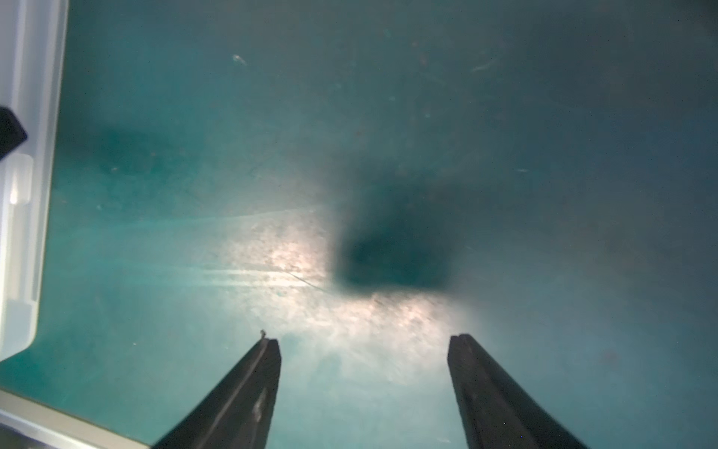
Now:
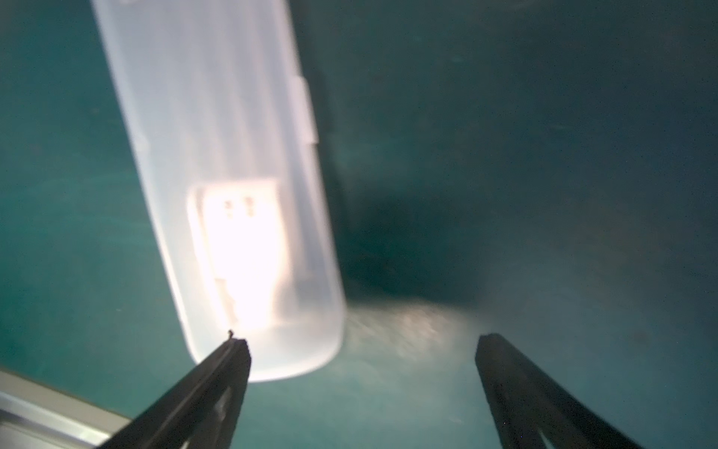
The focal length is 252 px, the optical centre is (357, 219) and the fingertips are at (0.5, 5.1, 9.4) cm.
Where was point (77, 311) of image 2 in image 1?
[97, 345]
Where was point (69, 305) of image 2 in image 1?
[91, 340]
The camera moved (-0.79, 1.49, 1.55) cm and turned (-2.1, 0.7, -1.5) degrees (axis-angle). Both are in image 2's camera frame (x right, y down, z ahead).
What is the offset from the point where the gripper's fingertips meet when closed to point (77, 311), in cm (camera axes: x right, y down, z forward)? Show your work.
In image 1: (97, 345)
Lens distortion: small, but non-square pixels can throw off triangulation
Estimated depth ≈ 13.7 cm
Right of the camera ≈ -15.3 cm
Down from the camera ≈ 4.7 cm
From the fingertips = (right, down, depth) - fingertips = (-15.3, 4.7, 13.7) - (0.5, 5.1, 9.4) = (-15.8, -0.4, 4.3) cm
Would the fingertips close on that exact spot? no
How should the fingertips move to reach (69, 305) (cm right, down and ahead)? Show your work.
In image 1: (91, 340)
Lens distortion: small, but non-square pixels can throw off triangulation
Estimated depth ≈ 13.7 cm
Right of the camera ≈ -15.7 cm
Down from the camera ≈ 4.4 cm
From the fingertips = (right, down, depth) - fingertips = (-15.7, 4.4, 13.7) - (0.5, 5.1, 9.4) = (-16.2, -0.7, 4.3) cm
Would the fingertips close on that exact spot? no
